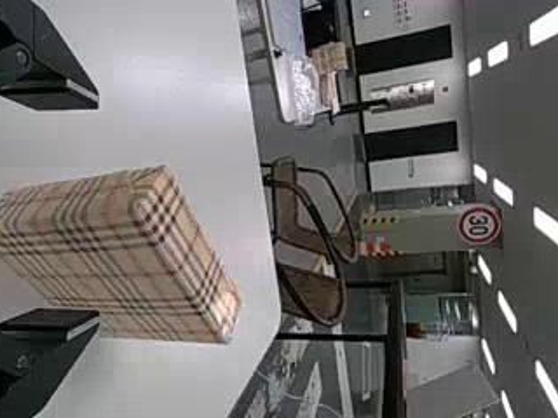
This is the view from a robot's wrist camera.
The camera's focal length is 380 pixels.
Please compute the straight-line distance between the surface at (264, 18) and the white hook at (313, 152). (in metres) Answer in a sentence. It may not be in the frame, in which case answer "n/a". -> n/a
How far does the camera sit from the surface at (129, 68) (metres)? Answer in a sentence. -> Its depth is about 0.31 m.
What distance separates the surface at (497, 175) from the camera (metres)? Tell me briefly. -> 7.15 m.
